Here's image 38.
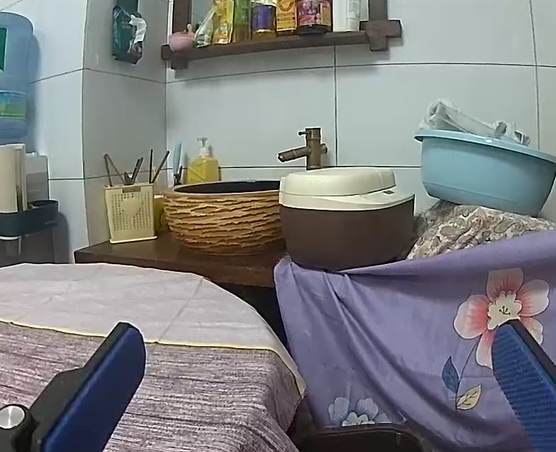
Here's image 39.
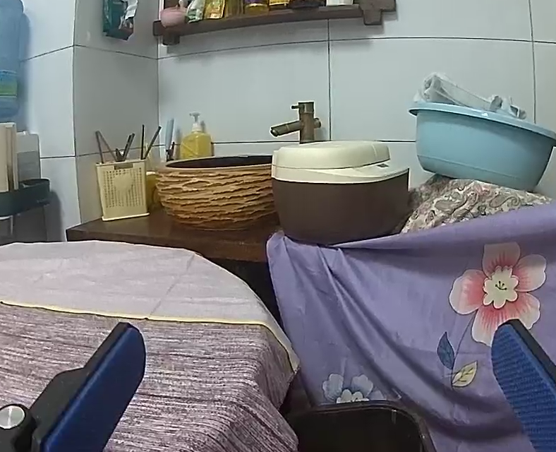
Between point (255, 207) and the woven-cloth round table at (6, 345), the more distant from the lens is point (255, 207).
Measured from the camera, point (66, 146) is 106.1 cm away.
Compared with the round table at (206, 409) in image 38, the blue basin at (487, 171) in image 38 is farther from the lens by 36.3 cm.
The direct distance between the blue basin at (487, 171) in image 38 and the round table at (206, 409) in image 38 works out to 65.4 cm.
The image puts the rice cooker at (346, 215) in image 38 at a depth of 76.7 cm.
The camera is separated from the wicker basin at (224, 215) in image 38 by 91.9 cm.
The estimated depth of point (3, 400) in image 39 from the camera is 33.1 cm.
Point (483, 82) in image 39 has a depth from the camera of 104.5 cm.
